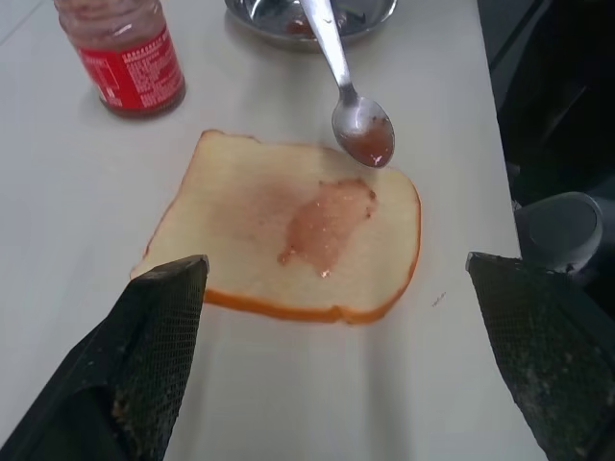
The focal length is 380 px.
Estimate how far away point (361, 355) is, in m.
0.169
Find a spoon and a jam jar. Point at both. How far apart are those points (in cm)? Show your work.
Spoon: pixel (363, 132), depth ≈ 18.8 cm
Jam jar: pixel (120, 38), depth ≈ 20.9 cm
Offset across the image ≈ 14.5 cm
Depth offset = 20.9 − 18.8 = 2.1 cm
Distance = √(offset across the image² + depth offset²) = √(14.5² + 2.1²) = 14.7 cm
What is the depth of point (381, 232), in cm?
19.8
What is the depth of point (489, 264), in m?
0.093
